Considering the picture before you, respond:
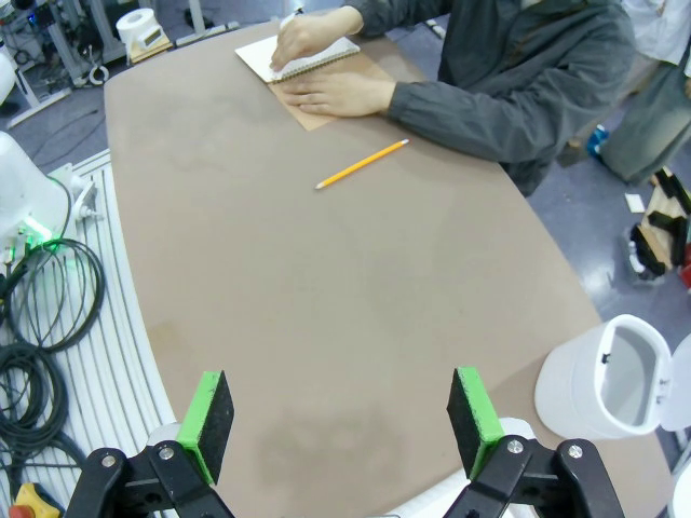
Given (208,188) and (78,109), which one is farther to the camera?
(78,109)

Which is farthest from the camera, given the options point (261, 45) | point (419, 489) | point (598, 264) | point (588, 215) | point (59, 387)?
point (588, 215)

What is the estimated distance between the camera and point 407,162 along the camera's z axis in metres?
0.594

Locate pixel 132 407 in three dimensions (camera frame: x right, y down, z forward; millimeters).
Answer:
(-345, 223, 543)

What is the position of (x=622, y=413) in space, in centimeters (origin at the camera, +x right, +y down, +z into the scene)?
(35.8, 18.6, 39.1)

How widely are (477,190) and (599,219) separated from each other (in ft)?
5.053

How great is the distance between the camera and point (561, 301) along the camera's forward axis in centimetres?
51.7

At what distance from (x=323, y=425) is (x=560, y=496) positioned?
38.5cm

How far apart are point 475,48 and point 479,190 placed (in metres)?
0.309

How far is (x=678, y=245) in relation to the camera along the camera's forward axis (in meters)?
1.592

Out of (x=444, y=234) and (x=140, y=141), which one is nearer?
(x=444, y=234)

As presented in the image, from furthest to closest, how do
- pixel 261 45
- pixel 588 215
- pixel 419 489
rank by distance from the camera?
1. pixel 588 215
2. pixel 261 45
3. pixel 419 489

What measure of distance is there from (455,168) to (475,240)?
12.9 cm

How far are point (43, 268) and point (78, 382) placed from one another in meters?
0.259

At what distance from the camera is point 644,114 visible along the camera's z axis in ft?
4.573

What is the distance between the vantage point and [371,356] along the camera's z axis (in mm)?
473

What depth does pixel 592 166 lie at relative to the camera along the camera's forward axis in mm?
1827

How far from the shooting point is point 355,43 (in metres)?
0.719

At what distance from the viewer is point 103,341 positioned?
58.7 cm

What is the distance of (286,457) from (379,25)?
2.483ft

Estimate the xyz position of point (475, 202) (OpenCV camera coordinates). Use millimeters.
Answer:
(200, -104, 574)

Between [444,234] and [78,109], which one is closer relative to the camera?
[444,234]

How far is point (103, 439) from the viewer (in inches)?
20.30
